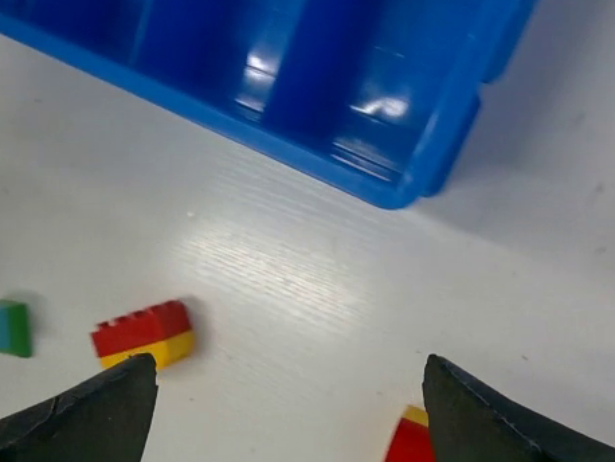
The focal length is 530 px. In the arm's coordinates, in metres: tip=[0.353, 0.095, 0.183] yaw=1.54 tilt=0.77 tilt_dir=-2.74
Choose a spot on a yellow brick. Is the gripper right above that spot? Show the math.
Yellow brick: at (412, 412)
Going straight down, the gripper lands at: (411, 281)
Offset right in the picture ≈ 0.004 m
Offset up in the picture ≈ -0.079 m
Picture right, in the arm's axes = (cos(yaw), sin(yaw)) = (cos(1.54), sin(1.54)) = (0.031, 1.000)
Picture up, in the arm's axes = (-sin(yaw), cos(yaw)) = (-1.000, 0.031)
Move = offset right · picture right + offset up · picture up = 0.004 · (0.031, 1.000) + (-0.079) · (-1.000, 0.031) = (0.079, 0.002) m
Goal = tip + move = (0.353, 0.095) + (0.079, 0.002) = (0.432, 0.097) m
Distance to move = √(0.079² + 0.002²) = 0.079 m
Lined up (within 0.02 m)? 0.079 ≥ 0.02, so no
